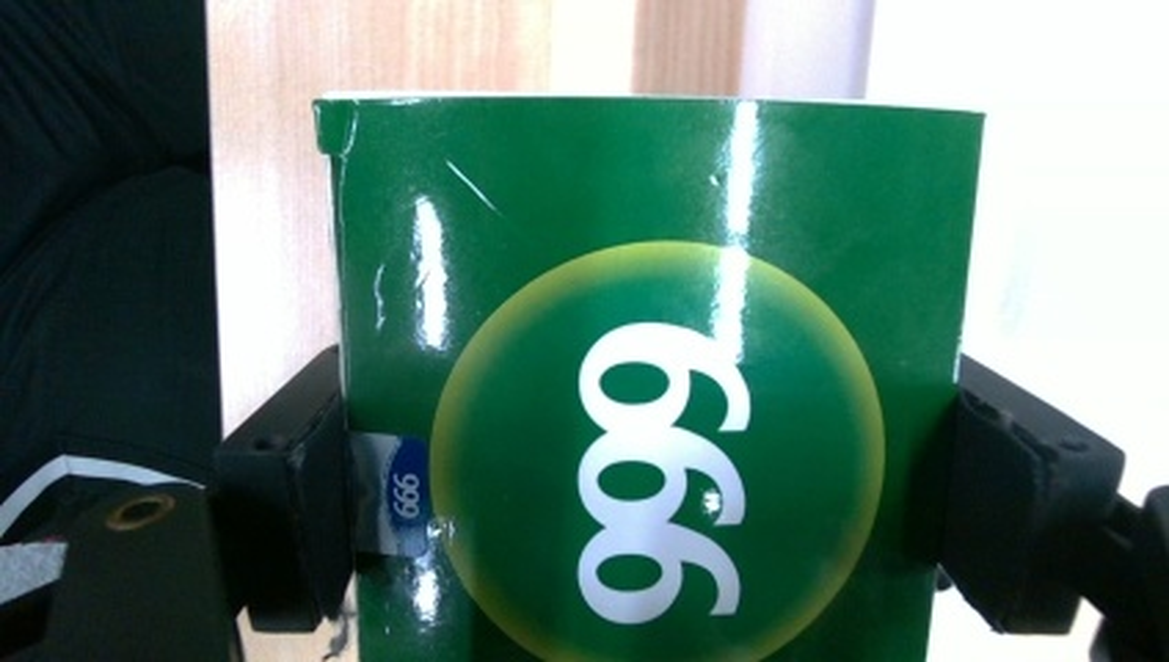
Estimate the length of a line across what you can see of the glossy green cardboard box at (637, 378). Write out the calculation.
Real size ≈ 7.7 cm
Opposite edges: (347, 377), (953, 380)
Apparent size = √((953 - 347)² + (380 - 377)²) = 606 px
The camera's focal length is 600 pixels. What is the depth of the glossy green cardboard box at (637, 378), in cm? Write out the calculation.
Distance from the camera = focal length × real size / apparent size = 600 × 7.7 / 606 = 7.6 cm
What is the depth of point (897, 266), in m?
0.073
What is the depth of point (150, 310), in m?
0.358
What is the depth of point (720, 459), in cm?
7.5
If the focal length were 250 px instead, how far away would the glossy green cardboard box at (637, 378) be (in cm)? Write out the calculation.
Distance from the camera = focal length × real size / apparent size = 250 × 7.7 / 606 = 3.2 cm
